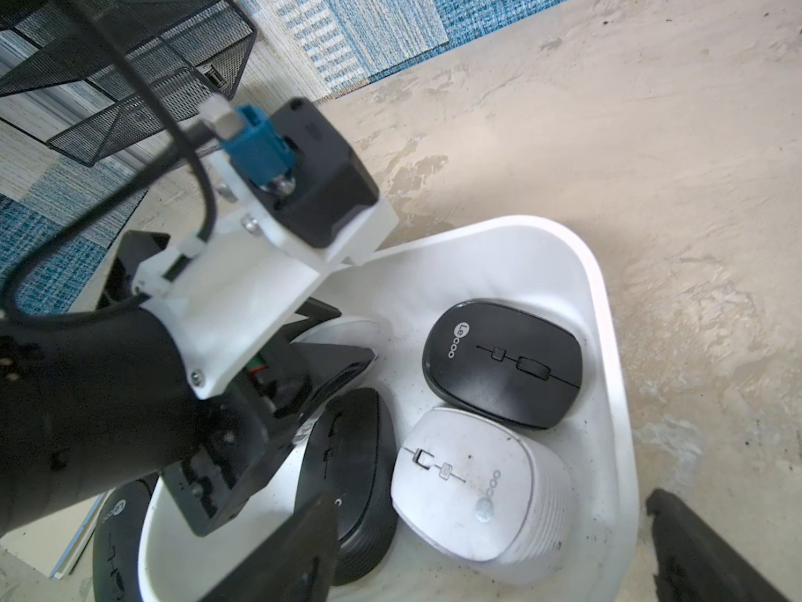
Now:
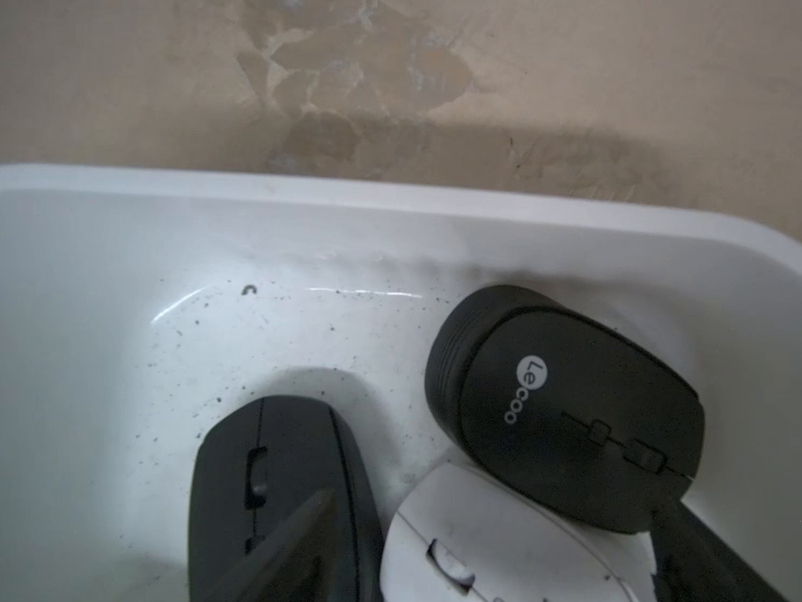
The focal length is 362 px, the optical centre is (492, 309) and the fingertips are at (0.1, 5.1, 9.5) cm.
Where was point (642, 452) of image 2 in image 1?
[530, 364]
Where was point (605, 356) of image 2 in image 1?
[502, 315]
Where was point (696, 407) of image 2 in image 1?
[572, 342]
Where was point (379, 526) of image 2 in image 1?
[394, 457]
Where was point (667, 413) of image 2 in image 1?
[545, 343]
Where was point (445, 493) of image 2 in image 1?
[426, 423]
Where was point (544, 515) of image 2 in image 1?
[478, 418]
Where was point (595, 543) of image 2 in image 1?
[508, 428]
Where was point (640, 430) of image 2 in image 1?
[526, 352]
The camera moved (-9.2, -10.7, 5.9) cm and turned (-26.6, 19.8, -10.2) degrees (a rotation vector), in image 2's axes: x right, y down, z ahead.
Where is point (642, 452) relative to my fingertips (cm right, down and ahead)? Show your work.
Match in image 1: (530, 364)
Lens distortion: small
With the camera's turn undone = (530, 364) rotated by (26.6, -19.8, 10.2) degrees = (405, 184)
Disparity in y = 184 - 452 = -268 px
Pixels from centre = 184 - 309 = -125 px
Depth = (focal length · move down - pixels from centre · move ahead) / disparity = (362 · (-10.7) - (-125) · 5.9) / (-268) = (-3873.4 - (-737.5)) / (-268) = -3135.9 / (-268) = 11.7 cm
Right of the camera ≈ 4.9 cm
Down from the camera ≈ 4.3 cm
From the fingertips = (right, down, depth) - fingertips = (4.9, 4.3, 11.7) - (0.1, 5.1, 9.5) = (4.8, -0.8, 2.2) cm
Would closing now pinch that exact spot? no
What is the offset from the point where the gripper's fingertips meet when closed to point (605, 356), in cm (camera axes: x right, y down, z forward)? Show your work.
Match in image 1: (502, 315)
Lens distortion: small
With the camera's turn undone = (502, 315) rotated by (26.6, -19.8, 10.2) degrees = (380, 119)
Disparity in y = 119 - 356 = -237 px
Pixels from centre = 119 - 309 = -190 px
Depth = (focal length · move down - pixels from centre · move ahead) / disparity = (362 · (-10.7) - (-190) · 5.9) / (-237) = (-3873.4 - (-1121)) / (-237) = -2752.4 / (-237) = 11.6 cm
Right of the camera = (x - centre x) · depth / focal length = (605 - 492) · 11.6 / 362 = 3.6 cm
Down from the camera = (y - centre y) · depth / focal length = (356 - 309) · 11.6 / 362 = 1.5 cm
From the fingertips = (right, down, depth) - fingertips = (3.6, 1.5, 11.6) - (0.1, 5.1, 9.5) = (3.5, -3.6, 2.1) cm
Would closing now pinch that exact spot? no
